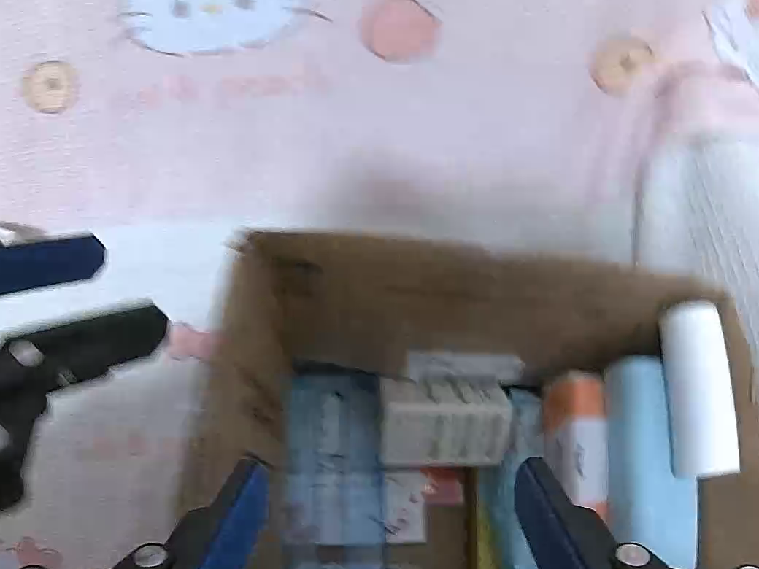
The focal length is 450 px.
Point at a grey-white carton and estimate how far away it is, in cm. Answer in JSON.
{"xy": [448, 427], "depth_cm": 31.7}
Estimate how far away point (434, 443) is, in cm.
32.4
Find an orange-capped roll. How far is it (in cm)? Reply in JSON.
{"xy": [574, 437], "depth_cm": 29.5}
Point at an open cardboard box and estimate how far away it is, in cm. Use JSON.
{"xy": [311, 290], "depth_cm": 27.2}
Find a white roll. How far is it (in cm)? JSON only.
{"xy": [699, 389], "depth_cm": 24.1}
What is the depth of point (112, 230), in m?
0.440
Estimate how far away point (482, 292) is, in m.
0.268
